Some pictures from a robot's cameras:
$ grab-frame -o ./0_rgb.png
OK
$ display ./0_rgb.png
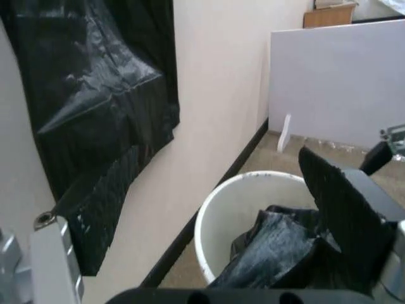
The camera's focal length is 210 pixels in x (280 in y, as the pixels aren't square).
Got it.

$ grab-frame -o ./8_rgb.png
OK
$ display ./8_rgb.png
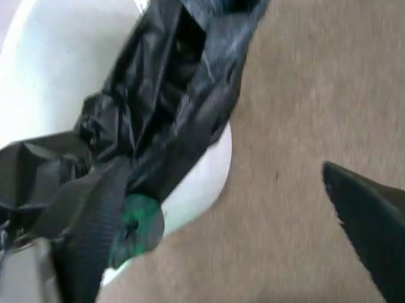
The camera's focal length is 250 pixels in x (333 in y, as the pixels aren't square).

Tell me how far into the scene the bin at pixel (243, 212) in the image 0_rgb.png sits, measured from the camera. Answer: 469 millimeters
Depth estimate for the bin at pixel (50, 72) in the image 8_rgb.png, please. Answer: 341 millimeters
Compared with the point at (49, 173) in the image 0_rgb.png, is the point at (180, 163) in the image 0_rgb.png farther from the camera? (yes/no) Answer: yes
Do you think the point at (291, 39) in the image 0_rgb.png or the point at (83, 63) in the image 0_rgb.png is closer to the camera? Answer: the point at (83, 63) in the image 0_rgb.png
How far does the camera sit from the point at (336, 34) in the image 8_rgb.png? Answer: 400 millimeters
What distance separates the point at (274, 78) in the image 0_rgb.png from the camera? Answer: 1125 millimeters
